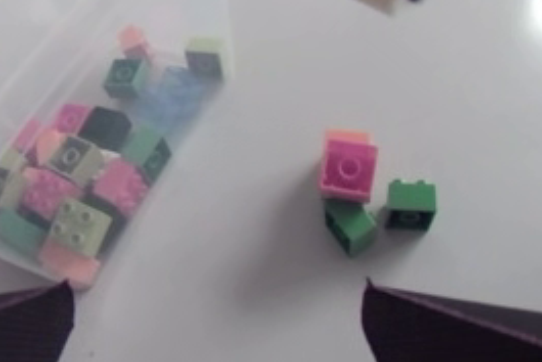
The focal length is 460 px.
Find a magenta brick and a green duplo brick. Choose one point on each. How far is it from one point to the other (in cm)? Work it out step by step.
Magenta brick: pixel (346, 158), depth ≈ 27.1 cm
Green duplo brick: pixel (350, 223), depth ≈ 27.1 cm
Difference across the image ≈ 4.0 cm
Depth difference = 27.1 - 27.1 = 0.0 cm
Straight-line distance = sqrt(difference across the image^2 + depth difference^2) = sqrt(4.0^2 + 0.0^2) = 4.0 cm
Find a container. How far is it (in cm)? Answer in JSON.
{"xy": [5, 136], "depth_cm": 18.4}
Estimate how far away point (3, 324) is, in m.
0.073
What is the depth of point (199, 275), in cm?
31.1
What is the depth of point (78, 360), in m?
0.298
